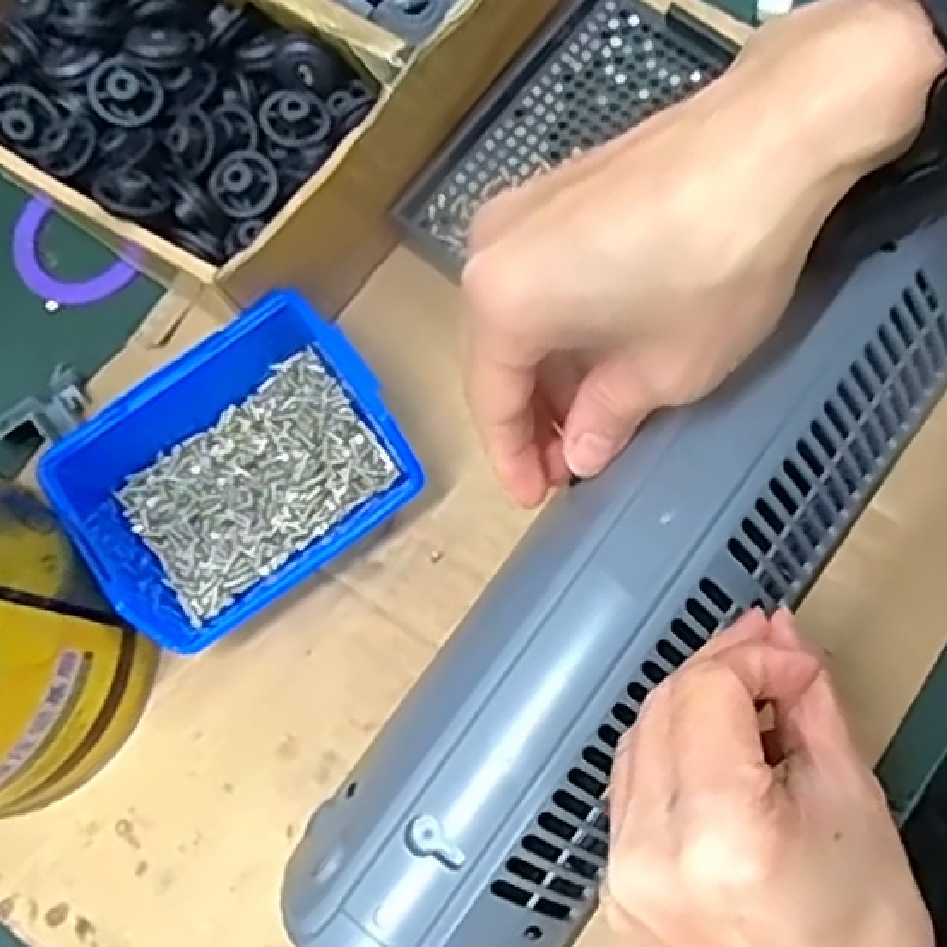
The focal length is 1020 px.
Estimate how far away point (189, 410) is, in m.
0.342
